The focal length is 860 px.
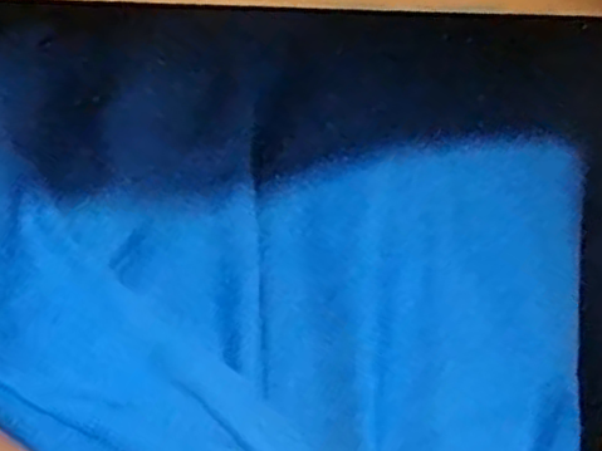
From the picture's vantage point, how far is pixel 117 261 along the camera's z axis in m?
0.541

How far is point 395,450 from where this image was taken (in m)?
0.540

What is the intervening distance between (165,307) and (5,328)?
0.095 m

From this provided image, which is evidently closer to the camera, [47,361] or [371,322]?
[47,361]

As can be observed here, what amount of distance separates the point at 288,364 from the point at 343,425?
0.168ft

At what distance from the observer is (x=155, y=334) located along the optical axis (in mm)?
533

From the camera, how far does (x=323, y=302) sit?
564 mm

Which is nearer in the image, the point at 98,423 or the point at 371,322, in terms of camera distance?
the point at 98,423

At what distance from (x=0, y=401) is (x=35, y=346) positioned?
0.033 meters

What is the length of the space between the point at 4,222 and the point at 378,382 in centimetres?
24.0

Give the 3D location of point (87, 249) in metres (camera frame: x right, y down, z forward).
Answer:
(-0.126, 0.014, 0.532)

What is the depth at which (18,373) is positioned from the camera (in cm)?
48.2

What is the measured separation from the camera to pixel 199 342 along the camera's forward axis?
0.544 metres

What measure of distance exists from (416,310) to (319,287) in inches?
2.57

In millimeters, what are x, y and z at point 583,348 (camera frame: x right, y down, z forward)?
(193, 84, 573)

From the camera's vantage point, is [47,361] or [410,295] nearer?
[47,361]

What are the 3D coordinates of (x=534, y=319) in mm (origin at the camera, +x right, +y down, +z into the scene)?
(158, 64, 569)

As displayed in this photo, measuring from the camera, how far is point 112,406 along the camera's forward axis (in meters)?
0.500

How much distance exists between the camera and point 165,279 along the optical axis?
1.814ft

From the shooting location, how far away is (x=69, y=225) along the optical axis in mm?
530

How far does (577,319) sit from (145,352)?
0.284 metres
